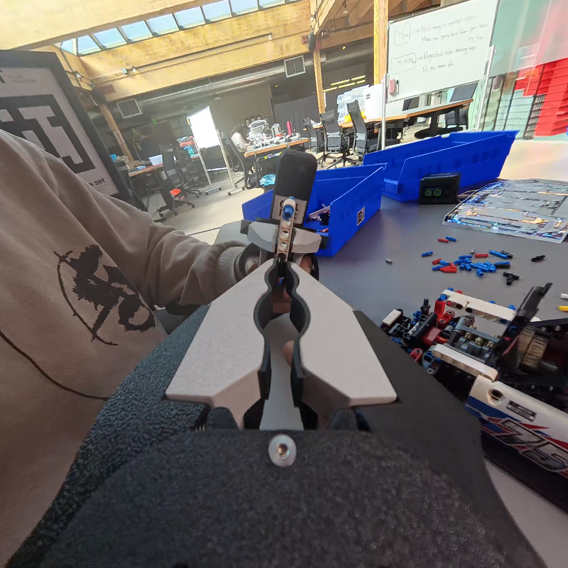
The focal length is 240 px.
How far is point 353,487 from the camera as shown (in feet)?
0.146

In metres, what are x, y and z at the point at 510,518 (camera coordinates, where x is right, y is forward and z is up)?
(0.042, 0.044, -0.043)

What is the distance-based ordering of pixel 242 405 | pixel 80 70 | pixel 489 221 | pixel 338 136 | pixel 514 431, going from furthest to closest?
pixel 80 70
pixel 338 136
pixel 489 221
pixel 514 431
pixel 242 405

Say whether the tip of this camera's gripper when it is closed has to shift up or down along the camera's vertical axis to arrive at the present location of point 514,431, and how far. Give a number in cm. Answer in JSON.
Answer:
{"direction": "down", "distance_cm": 10.7}

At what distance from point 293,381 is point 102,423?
0.169 feet

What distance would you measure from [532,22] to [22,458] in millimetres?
6125

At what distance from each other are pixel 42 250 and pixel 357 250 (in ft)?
1.413

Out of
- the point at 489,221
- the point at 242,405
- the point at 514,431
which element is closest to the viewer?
the point at 242,405

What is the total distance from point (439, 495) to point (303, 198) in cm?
28.3

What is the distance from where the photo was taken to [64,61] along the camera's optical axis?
4.533 metres

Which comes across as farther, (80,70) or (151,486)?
(80,70)

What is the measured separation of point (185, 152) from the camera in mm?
4767

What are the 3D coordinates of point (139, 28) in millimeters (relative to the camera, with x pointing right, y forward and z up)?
(-2893, 4761, 5097)

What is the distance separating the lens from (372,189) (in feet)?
1.693

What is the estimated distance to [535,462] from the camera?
150 millimetres

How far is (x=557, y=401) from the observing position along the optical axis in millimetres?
145

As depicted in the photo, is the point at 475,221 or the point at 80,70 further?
the point at 80,70

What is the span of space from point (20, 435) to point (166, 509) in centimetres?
20.8

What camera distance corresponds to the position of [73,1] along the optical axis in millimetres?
3368

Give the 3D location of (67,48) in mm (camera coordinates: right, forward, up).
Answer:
(-4188, 4612, 4561)

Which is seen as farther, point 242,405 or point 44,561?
point 242,405

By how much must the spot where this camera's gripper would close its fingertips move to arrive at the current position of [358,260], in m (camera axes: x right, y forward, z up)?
(0.130, 0.264, 0.027)

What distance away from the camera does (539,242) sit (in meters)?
0.350

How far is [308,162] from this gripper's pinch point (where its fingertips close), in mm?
170

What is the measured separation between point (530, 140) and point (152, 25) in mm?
7112

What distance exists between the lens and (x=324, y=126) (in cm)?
427.5

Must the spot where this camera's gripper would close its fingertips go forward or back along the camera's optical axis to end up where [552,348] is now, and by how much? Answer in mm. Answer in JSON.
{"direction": "forward", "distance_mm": 20}
